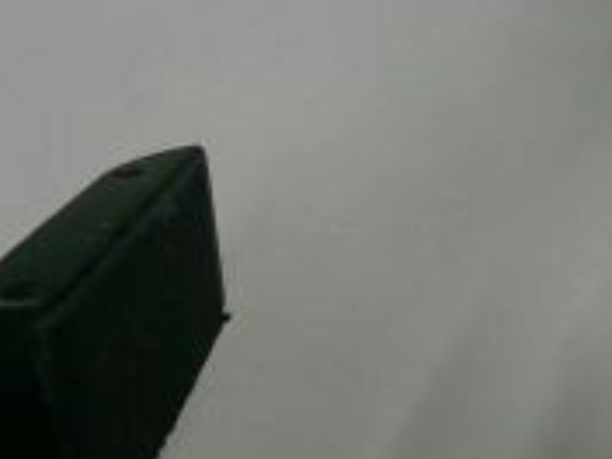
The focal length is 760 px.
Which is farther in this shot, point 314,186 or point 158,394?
point 314,186

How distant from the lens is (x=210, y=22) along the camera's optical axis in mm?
213

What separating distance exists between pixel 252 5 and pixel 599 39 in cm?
9.6

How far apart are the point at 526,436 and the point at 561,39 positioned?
0.111 metres

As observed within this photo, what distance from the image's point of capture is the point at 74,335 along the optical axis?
0.076m

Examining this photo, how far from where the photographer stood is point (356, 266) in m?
0.162

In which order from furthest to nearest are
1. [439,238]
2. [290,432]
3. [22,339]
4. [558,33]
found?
[558,33] > [439,238] > [290,432] > [22,339]

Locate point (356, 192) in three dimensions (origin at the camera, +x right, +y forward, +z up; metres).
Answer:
(0.012, 0.173, 0.008)

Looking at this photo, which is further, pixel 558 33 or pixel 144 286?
pixel 558 33

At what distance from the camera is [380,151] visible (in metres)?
0.179

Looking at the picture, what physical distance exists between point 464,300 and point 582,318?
0.081 ft

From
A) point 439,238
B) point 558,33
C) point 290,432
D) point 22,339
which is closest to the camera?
point 22,339

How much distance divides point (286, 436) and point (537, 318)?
5.4cm

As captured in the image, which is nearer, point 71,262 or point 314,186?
point 71,262

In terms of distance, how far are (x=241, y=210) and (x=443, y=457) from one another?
0.071m

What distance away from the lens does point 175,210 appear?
0.095 meters

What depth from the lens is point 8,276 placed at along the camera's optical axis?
0.254 feet

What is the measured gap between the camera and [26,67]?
0.686 ft

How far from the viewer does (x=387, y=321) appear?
15.3 centimetres

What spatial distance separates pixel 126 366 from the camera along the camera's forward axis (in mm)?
85

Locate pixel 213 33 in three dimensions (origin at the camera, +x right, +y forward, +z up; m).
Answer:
(-0.023, 0.210, 0.053)

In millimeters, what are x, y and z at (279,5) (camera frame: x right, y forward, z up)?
(-6, 214, 62)
